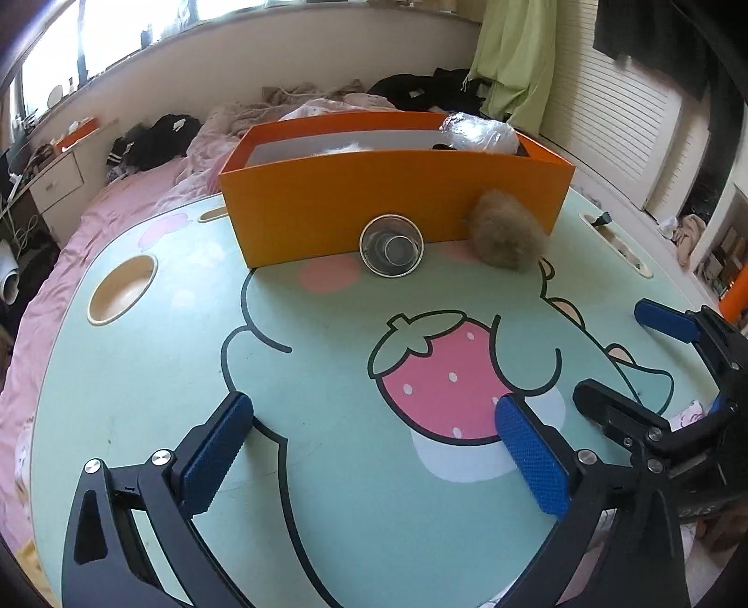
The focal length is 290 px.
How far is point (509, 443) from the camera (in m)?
0.094
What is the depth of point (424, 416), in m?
0.115
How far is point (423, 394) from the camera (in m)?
0.122
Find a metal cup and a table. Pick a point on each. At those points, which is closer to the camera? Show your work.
Metal cup: pixel (391, 246), depth ≈ 17.0 cm
Table: pixel (140, 398), depth ≈ 11.6 cm
Compare the depths: 11.6 < 17.0
Closer: table
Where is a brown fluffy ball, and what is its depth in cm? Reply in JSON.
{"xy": [507, 232], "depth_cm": 15.6}
